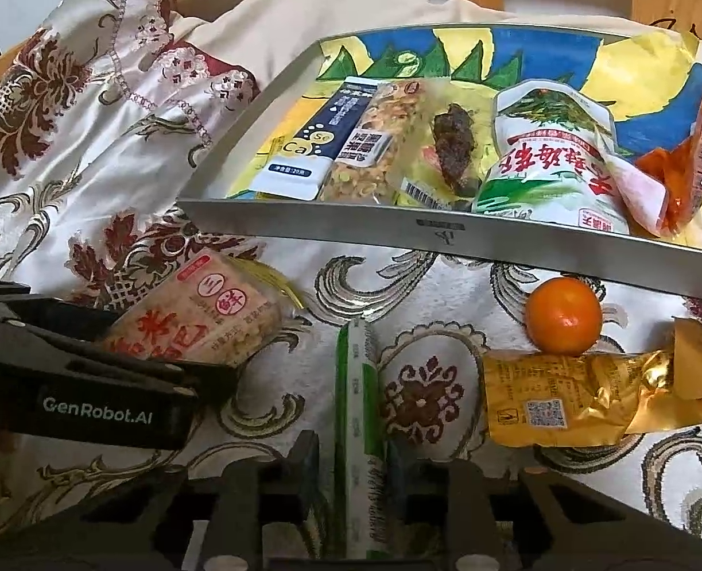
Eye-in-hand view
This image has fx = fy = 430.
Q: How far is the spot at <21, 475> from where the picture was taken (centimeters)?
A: approx. 16.2 centimeters
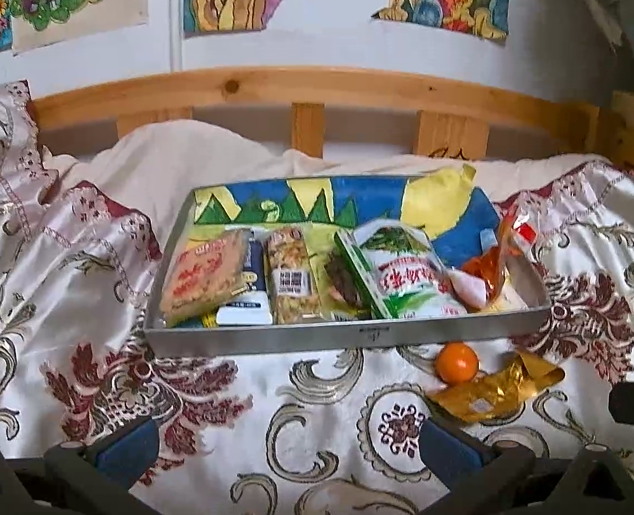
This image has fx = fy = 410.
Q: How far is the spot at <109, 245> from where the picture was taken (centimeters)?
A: approx. 36.6 centimeters
